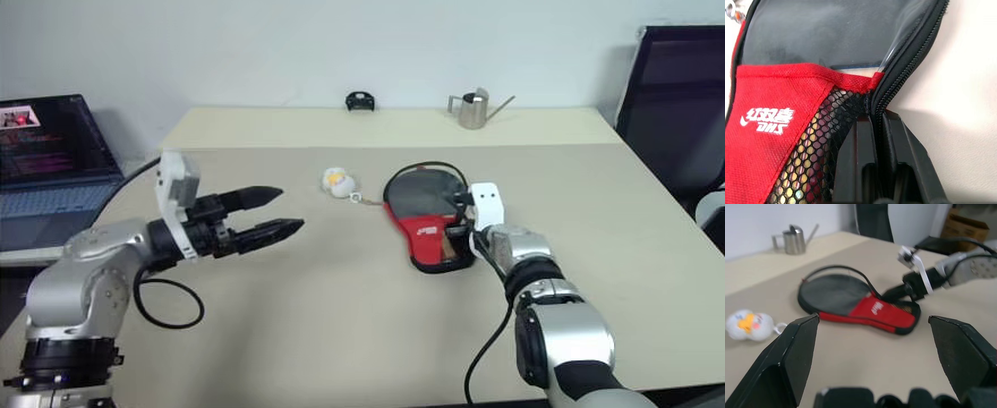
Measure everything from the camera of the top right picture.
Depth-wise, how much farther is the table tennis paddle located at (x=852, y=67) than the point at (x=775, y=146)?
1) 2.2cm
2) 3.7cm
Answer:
1) 2.2cm
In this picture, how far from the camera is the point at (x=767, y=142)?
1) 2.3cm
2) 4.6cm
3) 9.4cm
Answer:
3) 9.4cm
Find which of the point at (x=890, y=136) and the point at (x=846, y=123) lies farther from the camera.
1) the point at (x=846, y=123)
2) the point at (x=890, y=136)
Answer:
1) the point at (x=846, y=123)
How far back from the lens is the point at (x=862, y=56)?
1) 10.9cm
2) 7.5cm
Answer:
1) 10.9cm
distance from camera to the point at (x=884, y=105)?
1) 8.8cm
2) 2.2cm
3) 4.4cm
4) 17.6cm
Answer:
1) 8.8cm
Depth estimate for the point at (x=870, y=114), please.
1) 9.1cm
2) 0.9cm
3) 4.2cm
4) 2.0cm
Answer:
1) 9.1cm
